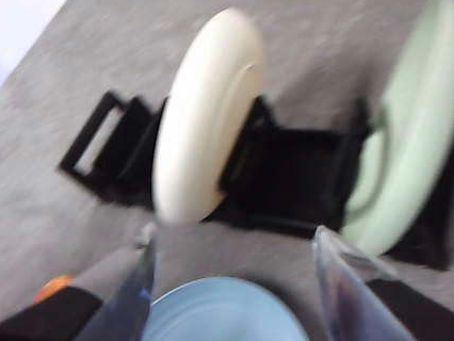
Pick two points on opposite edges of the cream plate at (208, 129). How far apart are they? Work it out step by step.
Actual size ~ 17.9 cm
Edge pixels: (169, 223), (242, 12)
Apparent size = sqrt((242 - 169)**2 + (223 - 12)**2) = 223 px
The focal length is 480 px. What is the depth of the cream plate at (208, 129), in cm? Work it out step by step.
Depth = focal length * actual size / apparent size = 480 * 17.9 / 223 = 38.5 cm
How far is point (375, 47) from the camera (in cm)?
53.0
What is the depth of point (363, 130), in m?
0.416
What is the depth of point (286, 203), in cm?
45.7
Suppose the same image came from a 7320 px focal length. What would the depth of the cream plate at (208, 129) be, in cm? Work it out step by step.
Depth = focal length * actual size / apparent size = 7320 * 17.9 / 223 = 587.6 cm
